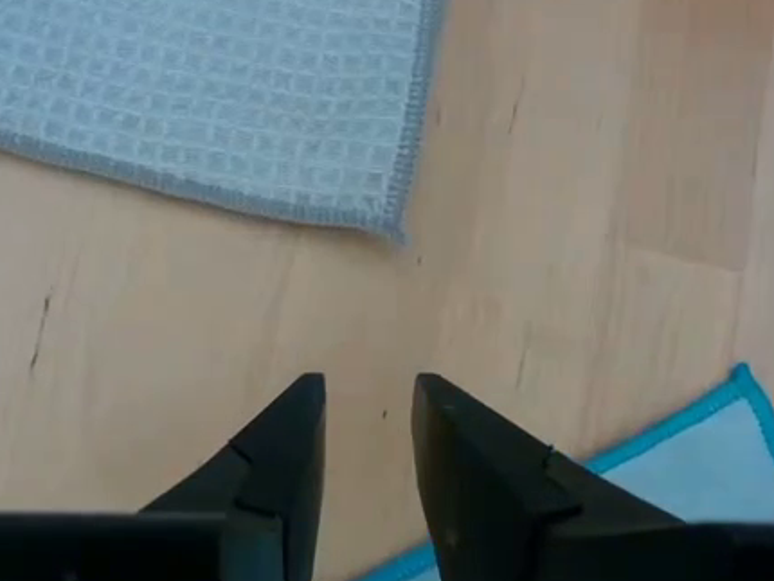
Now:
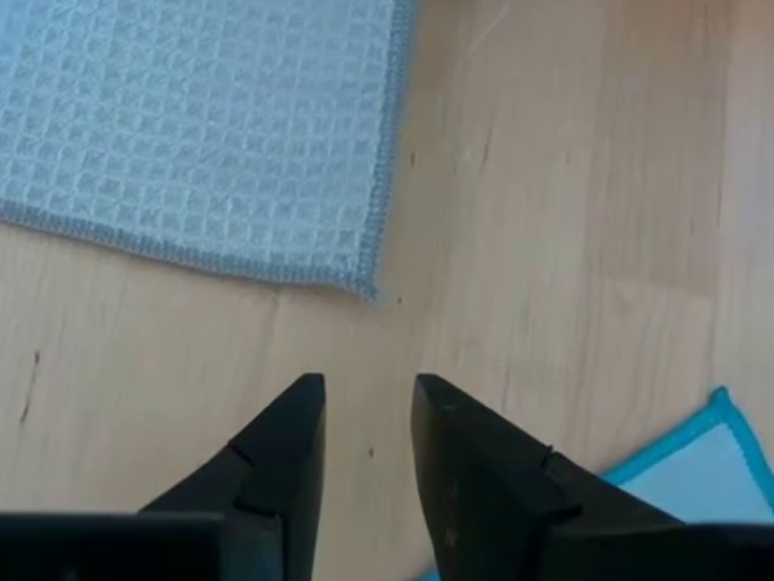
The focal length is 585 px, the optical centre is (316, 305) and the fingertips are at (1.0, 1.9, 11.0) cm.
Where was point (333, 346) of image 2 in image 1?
[356, 295]
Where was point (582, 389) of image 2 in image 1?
[602, 357]
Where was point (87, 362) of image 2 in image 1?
[100, 305]
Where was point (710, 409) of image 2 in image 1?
[730, 384]
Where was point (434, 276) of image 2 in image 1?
[461, 226]
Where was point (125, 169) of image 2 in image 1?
[146, 104]
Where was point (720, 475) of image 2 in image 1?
[737, 451]
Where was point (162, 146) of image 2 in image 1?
[186, 81]
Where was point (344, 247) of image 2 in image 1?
[371, 190]
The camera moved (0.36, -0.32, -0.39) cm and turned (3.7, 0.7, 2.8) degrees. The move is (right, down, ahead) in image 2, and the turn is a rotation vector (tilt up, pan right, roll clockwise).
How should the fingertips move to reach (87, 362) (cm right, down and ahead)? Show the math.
Same point in image 1: (100, 305)
Lens distortion: small
Without the rotation = (100, 305) rotated by (-3.7, -0.7, -2.8) degrees = (92, 354)
Shift in y = 354 - 362 = -8 px, too small to triangulate
Depth ≈ 17.2 cm
Right of the camera = (x - centre x) × depth / focal length = (87 - 316) × 17.2 / 585 = -6.7 cm
Down from the camera = (y - centre y) × depth / focal length = (362 - 305) × 17.2 / 585 = 1.7 cm
From the fingertips = (right, down, depth) - fingertips = (-6.7, 1.7, 17.2) - (1.0, 1.9, 11.0) = (-7.7, -0.2, 6.2) cm
If I closed now, would that point be between the fingertips? no
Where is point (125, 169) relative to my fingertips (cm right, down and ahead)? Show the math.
Same point in image 1: (146, 104)
Lens distortion: small, but the shift is too small to rely on once the turn is undone
Depth ≈ 18.1 cm
Right of the camera = (x - centre x) × depth / focal length = (125 - 316) × 18.1 / 585 = -5.9 cm
Down from the camera = (y - centre y) × depth / focal length = (169 - 305) × 18.1 / 585 = -4.2 cm
From the fingertips = (right, down, depth) - fingertips = (-5.9, -4.2, 18.1) - (1.0, 1.9, 11.0) = (-6.9, -6.1, 7.1) cm
If I closed now, would that point be between the fingertips? no
